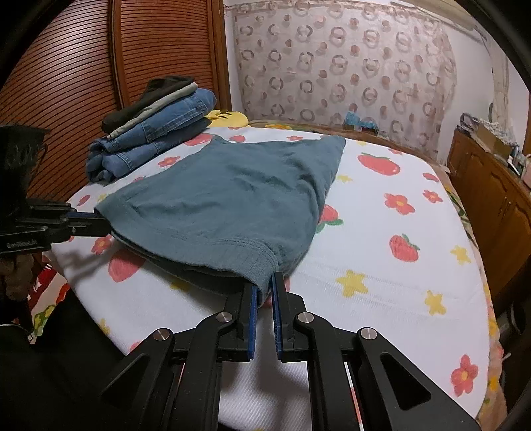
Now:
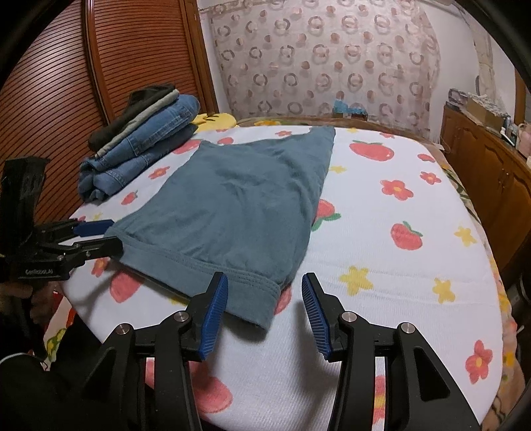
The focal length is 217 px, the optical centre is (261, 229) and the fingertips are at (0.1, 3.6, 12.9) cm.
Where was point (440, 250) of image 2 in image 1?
[435, 265]
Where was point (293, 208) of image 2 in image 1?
[299, 208]
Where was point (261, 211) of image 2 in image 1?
[268, 207]
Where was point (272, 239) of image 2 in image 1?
[276, 235]
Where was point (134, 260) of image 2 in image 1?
[138, 236]
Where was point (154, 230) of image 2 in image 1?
[160, 213]
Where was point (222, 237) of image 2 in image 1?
[229, 227]
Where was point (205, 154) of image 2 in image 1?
[217, 149]
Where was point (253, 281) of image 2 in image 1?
[253, 270]
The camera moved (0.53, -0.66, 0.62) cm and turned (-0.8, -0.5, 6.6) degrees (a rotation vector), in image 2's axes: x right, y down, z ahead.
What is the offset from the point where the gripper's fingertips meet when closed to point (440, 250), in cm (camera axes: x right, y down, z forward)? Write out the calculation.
In image 1: (435, 265)
Lens distortion: too large to triangulate
Depth by eye ≈ 15.5 cm
Right of the camera ≈ 17.3 cm
Down from the camera ≈ 2.0 cm
Offset = (right, down, depth) - fingertips = (17.3, 2.0, 15.5) - (0.1, 3.6, 12.9) = (17.2, -1.6, 2.6) cm
Between the fingers? no
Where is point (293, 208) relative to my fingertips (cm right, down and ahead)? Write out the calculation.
In image 1: (299, 208)
Lens distortion: small
Without the rotation = (299, 208) rotated by (0.8, 0.5, -6.6) degrees = (298, 201)
Parallax in y = 201 - 208 = -7 px, too small to triangulate
Depth by eye ≈ 19.4 cm
Right of the camera = (x - centre x) × depth / focal length = (293 - 261) × 19.4 / 217 = 2.9 cm
Down from the camera = (y - centre y) × depth / focal length = (208 - 229) × 19.4 / 217 = -1.9 cm
Offset = (right, down, depth) - fingertips = (2.9, -1.9, 19.4) - (0.1, 3.6, 12.9) = (2.8, -5.5, 6.5) cm
Between the fingers? no
